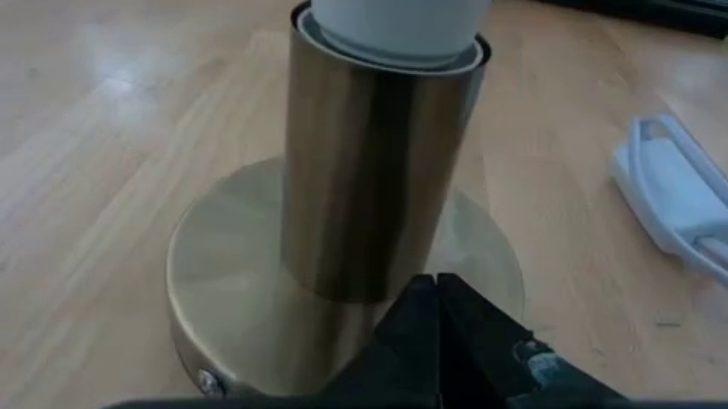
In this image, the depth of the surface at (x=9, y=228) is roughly 14.9 cm.
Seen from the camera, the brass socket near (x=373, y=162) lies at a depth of 9.4 cm.
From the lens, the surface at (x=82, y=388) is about 11.4 cm away.
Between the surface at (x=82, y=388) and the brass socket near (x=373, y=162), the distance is 8.6 cm.
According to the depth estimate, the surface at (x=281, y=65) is 26.5 cm from the camera.
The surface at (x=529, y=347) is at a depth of 6.9 cm.
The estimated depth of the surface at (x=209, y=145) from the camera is 19.7 cm.
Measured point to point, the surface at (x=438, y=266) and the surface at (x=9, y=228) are 12.7 cm apart.
